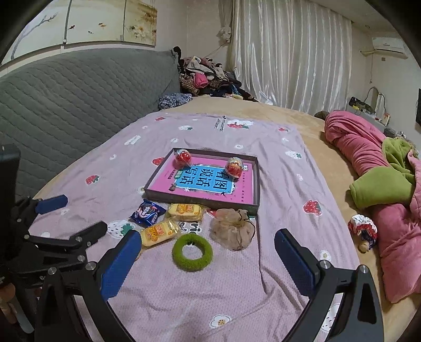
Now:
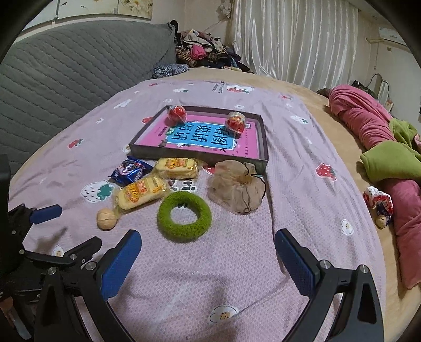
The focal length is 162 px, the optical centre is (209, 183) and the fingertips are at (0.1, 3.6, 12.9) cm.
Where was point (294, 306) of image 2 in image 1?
[274, 318]
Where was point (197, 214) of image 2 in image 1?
[202, 250]
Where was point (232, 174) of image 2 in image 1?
[229, 221]
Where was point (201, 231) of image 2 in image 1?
[205, 263]
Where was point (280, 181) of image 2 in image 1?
[269, 222]
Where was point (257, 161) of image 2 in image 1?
[250, 205]
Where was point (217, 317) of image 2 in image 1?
[216, 323]
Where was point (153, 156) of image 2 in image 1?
[165, 199]
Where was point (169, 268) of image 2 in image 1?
[182, 290]
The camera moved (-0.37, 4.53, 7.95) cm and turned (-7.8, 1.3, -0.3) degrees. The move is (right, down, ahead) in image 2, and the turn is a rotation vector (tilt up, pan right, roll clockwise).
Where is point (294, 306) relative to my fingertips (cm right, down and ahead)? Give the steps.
In image 1: (274, 318)
Lens distortion: too large to triangulate
Depth ≈ 14.1 cm
Right of the camera ≈ 10.9 cm
Down from the camera ≈ 15.7 cm
From the fingertips = (right, down, depth) − fingertips = (10.9, 15.7, 14.1) − (0.1, 3.6, 12.9) = (10.8, 12.1, 1.2) cm
If I closed now, would that point be between the fingertips? no
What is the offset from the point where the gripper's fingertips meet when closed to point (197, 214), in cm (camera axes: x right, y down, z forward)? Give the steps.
In image 1: (202, 250)
Lens distortion: too large to triangulate
Depth ≈ 23.3 cm
Right of the camera = (x − centre x) × depth / focal length = (197 − 209) × 23.3 / 162 = -1.7 cm
Down from the camera = (y − centre y) × depth / focal length = (214 − 183) × 23.3 / 162 = 4.5 cm
From the fingertips = (right, down, depth) − fingertips = (-1.7, 4.5, 23.3) − (0.1, 3.6, 12.9) = (-1.8, 0.9, 10.4) cm
If I closed now, would that point be between the fingertips? no
